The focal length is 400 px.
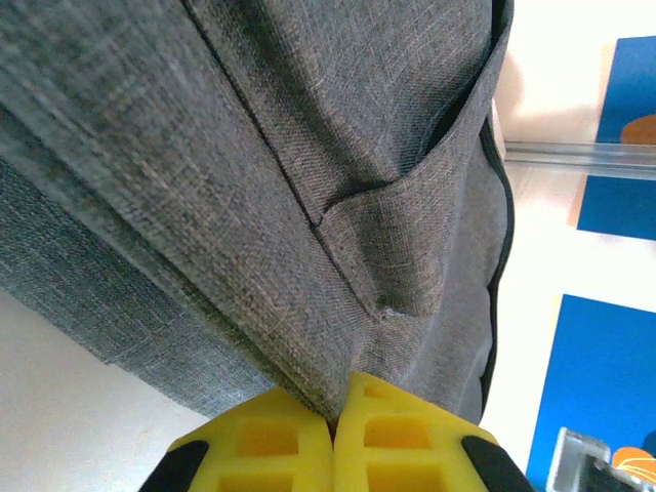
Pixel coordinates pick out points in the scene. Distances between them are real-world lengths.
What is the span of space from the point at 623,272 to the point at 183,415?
0.699 m

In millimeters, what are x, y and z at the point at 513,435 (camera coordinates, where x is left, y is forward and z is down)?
(-298, 645, 306)

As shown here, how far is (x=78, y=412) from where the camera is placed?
12.5 centimetres

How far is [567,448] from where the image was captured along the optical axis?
0.769ft

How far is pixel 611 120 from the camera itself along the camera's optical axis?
58.3 cm

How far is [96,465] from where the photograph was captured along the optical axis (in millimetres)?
134

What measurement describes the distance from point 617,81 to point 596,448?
0.474m

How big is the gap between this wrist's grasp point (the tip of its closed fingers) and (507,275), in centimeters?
68.1

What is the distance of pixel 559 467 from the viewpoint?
0.764 ft

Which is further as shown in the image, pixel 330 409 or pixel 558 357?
pixel 558 357

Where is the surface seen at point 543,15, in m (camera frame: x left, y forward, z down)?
(-0.233, 0.432, -0.248)

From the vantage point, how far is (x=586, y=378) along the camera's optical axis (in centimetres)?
61.8

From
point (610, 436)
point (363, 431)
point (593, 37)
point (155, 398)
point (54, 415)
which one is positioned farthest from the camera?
point (610, 436)

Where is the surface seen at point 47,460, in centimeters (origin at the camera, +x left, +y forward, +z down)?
(8.4, 12.0, 6.5)

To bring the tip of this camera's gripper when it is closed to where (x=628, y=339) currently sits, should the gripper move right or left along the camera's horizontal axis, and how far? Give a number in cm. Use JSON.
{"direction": "right", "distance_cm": 45.4}

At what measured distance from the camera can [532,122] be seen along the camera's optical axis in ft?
2.098

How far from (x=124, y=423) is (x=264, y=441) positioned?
0.315 feet

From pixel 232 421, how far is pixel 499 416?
707 mm

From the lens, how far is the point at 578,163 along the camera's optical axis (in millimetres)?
675

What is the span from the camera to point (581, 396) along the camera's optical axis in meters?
0.616

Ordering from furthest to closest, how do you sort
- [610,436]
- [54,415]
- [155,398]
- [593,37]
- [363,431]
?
[610,436] > [593,37] > [155,398] > [54,415] > [363,431]

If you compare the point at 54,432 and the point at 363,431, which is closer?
the point at 363,431

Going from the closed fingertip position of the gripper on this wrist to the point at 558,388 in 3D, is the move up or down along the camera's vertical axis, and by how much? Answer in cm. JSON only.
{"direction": "down", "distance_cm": 19.2}

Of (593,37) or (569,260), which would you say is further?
(569,260)

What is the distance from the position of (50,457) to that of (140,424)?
3.0 cm

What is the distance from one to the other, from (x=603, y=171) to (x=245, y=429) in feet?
2.542

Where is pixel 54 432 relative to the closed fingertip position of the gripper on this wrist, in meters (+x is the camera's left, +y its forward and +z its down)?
(0.084, 0.027, 0.021)
